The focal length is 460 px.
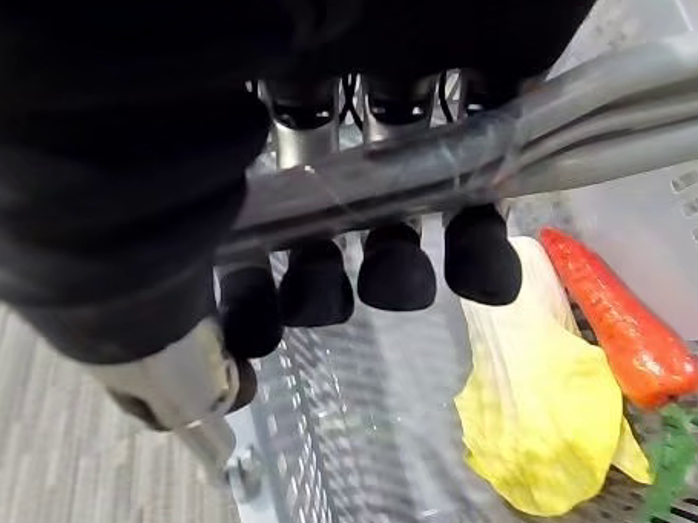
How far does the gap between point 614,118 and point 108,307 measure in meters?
0.093

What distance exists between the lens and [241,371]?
104mm

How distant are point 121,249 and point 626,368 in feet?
1.034

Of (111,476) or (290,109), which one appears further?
(111,476)

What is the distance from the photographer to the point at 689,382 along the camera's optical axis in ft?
0.915

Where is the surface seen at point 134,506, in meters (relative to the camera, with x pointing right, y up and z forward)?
(-0.334, -0.383, 0.684)

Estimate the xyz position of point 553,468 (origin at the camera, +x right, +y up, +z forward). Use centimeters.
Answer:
(11.9, -12.1, 27.5)

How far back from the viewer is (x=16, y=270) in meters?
0.054

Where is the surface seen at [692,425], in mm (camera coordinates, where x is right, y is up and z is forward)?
(199, -96, 279)

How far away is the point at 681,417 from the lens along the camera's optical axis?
0.930 feet

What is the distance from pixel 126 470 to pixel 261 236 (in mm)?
791

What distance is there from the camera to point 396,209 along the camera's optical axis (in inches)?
4.01

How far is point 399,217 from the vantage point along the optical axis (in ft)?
0.341

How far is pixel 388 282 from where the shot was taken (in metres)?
0.123

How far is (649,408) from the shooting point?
28.7 cm

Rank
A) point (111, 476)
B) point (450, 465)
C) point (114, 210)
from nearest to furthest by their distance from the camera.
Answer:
point (114, 210), point (450, 465), point (111, 476)

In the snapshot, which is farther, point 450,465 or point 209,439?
point 450,465

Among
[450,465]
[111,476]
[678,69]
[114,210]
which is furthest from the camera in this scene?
[111,476]

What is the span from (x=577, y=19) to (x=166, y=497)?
784mm

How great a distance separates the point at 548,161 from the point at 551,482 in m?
0.248

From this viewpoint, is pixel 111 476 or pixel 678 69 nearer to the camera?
pixel 678 69

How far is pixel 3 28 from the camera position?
1.49 inches

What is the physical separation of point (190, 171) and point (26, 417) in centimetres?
105.1
